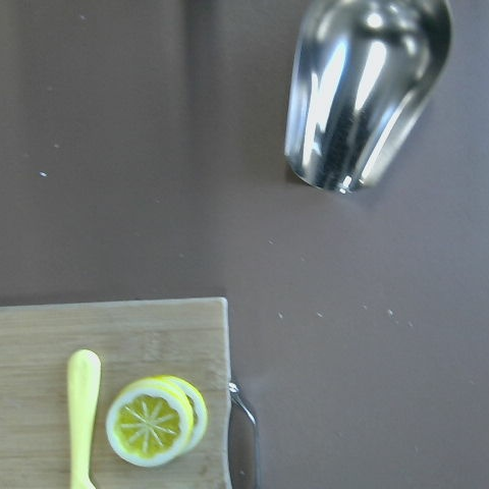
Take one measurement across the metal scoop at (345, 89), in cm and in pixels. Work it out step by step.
Physical size ≈ 9.0 cm
Endpoints: (291, 83), (425, 100)
Size in the image = √((425 - 291)² + (100 - 83)²) = 135 px
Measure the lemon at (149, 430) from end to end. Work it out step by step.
Physical size ≈ 6.1 cm
Endpoints: (149, 378), (149, 466)
Size in the image = 466 - 378 = 88 px
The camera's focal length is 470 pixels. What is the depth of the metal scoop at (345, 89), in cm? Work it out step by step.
Depth = focal length × physical size / size in the image = 470 × 9.0 / 135 = 31.3 cm
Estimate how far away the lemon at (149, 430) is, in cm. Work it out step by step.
Depth = focal length × physical size / size in the image = 470 × 6.1 / 88 = 32.6 cm
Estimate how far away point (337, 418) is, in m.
0.35
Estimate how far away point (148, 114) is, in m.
0.35
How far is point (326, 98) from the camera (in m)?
0.32
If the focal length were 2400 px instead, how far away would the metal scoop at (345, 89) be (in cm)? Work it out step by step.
Depth = focal length × physical size / size in the image = 2400 × 9.0 / 135 = 160.0 cm
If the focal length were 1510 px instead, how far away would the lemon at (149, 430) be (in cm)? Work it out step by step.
Depth = focal length × physical size / size in the image = 1510 × 6.1 / 88 = 104.7 cm
